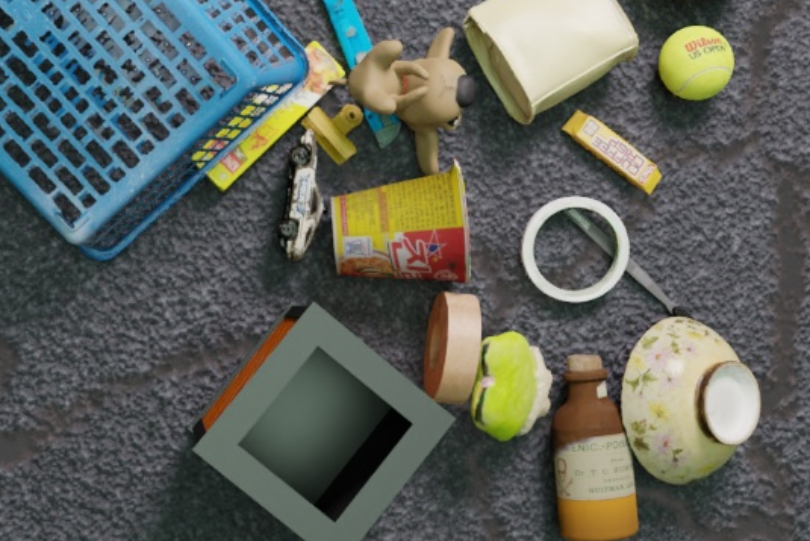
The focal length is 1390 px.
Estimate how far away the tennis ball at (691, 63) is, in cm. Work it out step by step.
Opposite edges: (657, 63), (735, 63)
True size ≈ 6.9 cm
Size in the image = 735 − 657 = 78 px
Distance from the camera = focal length × true size ÷ size in the image = 1390 × 6.9 ÷ 78 = 123.0 cm
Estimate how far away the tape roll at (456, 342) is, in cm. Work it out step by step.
Opposite edges: (460, 292), (448, 406)
True size ≈ 9.7 cm
Size in the image = √((460 − 448)² + (406 − 292)²) = 115 px
Distance from the camera = focal length × true size ÷ size in the image = 1390 × 9.7 ÷ 115 = 117.2 cm
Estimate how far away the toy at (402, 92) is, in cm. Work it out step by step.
Opposite edges: (436, 33), (435, 174)
True size ≈ 11.9 cm
Size in the image = √((436 − 435)² + (174 − 33)²) = 141 px
Distance from the camera = focal length × true size ÷ size in the image = 1390 × 11.9 ÷ 141 = 117.3 cm
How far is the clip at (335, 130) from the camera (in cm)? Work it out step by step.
Opposite edges: (301, 123), (361, 123)
True size ≈ 5.2 cm
Size in the image = 361 − 301 = 60 px
Distance from the camera = focal length × true size ÷ size in the image = 1390 × 5.2 ÷ 60 = 120.5 cm
